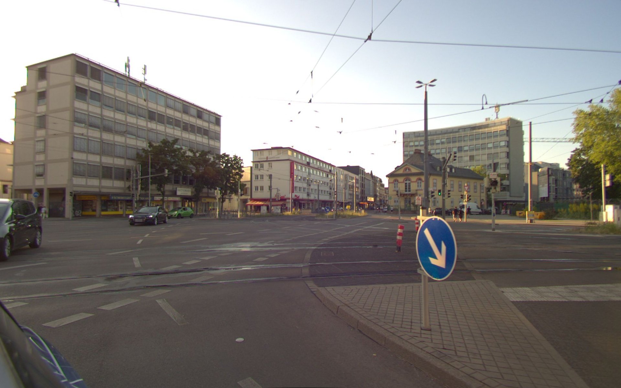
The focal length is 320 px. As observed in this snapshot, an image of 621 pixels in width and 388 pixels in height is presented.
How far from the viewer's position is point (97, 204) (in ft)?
138

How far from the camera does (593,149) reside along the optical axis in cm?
5467

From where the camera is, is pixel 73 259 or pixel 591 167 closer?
pixel 73 259

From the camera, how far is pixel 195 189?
52044 mm

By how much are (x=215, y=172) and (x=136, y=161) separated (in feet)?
38.9

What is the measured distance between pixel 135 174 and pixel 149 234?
97.2 feet

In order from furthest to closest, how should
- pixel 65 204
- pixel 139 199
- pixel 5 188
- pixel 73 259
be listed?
pixel 5 188 > pixel 139 199 > pixel 65 204 > pixel 73 259

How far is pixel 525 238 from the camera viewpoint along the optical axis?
584 inches

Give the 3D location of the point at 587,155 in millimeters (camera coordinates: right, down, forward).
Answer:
(54480, -7058, 62358)

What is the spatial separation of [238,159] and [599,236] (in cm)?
5415

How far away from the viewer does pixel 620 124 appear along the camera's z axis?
191ft

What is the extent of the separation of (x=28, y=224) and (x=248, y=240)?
7134mm

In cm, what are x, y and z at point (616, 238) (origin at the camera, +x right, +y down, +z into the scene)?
(1387, 198, 1441)

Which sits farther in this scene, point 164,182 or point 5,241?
point 164,182

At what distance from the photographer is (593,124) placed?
54.5m

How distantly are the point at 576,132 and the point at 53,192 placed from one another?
284 ft

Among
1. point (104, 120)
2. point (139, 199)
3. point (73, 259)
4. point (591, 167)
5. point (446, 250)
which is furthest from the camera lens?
point (591, 167)

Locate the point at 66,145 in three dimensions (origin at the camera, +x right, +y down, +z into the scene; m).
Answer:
(-29.34, -5.69, 39.55)

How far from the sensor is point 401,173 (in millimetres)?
76412

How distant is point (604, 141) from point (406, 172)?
34.6m

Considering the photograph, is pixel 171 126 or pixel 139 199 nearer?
pixel 139 199

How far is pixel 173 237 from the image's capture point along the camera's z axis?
1459cm

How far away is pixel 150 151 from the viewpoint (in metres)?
50.0
